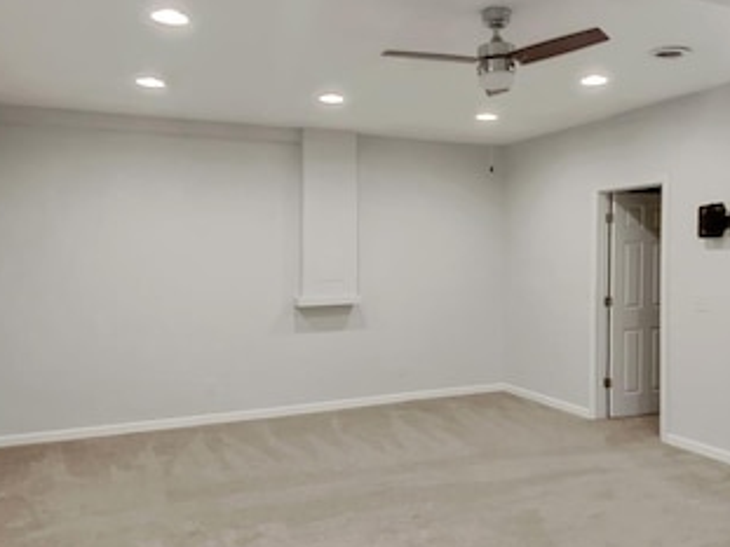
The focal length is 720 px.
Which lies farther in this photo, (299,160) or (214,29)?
(299,160)

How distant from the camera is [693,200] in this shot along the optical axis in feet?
16.4

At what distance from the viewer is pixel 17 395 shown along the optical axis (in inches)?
231

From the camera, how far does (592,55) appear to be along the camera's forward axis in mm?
4048

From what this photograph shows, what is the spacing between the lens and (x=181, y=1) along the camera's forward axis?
3.47 metres

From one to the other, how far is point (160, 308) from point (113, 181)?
108cm

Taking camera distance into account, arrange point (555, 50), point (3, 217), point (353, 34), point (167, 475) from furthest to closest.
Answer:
1. point (3, 217)
2. point (167, 475)
3. point (353, 34)
4. point (555, 50)

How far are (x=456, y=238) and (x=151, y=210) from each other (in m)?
2.86

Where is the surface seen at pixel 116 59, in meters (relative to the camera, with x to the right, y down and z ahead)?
(-1.41, -1.23, 4.49)

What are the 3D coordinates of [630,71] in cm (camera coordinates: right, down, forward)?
(167, -126, 440)

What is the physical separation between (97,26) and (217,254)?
2.75m

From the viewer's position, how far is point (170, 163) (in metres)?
6.29

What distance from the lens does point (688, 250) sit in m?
5.07

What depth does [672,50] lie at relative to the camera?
155 inches

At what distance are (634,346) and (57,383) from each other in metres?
4.82

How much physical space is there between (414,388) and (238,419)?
1.73 meters

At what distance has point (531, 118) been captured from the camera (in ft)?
19.3

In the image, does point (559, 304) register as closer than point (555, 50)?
No

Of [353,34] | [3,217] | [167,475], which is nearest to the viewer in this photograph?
[353,34]

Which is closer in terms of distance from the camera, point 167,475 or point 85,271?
point 167,475

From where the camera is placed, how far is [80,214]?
6.04 metres

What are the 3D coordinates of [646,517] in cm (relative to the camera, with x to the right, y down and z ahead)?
(154, 133, 368)

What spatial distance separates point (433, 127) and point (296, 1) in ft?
10.3
